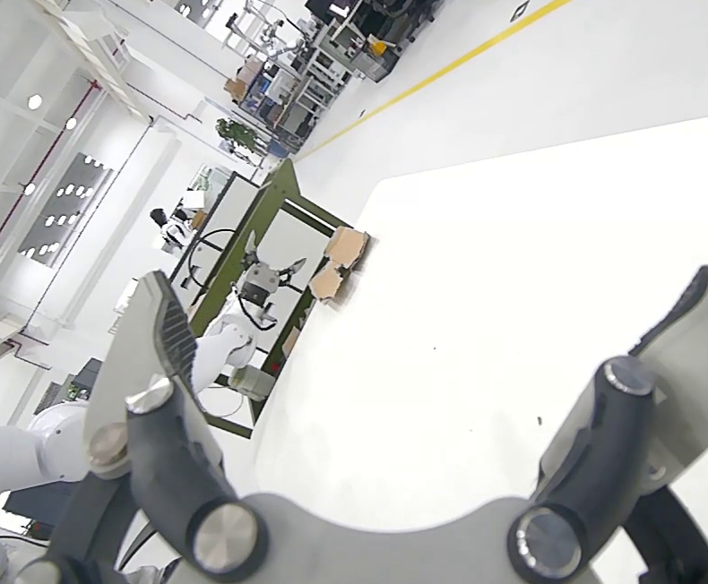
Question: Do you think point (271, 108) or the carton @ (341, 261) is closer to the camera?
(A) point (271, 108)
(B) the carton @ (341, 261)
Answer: B

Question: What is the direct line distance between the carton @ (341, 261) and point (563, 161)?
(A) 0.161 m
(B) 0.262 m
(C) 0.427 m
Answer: C

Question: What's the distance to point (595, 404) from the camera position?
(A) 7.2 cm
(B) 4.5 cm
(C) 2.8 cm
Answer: A

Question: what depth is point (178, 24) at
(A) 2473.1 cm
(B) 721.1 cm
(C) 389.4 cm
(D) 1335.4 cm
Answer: C

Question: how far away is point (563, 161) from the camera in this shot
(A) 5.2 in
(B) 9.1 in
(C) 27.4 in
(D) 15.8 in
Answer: D

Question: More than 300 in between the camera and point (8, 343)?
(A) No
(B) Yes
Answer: A

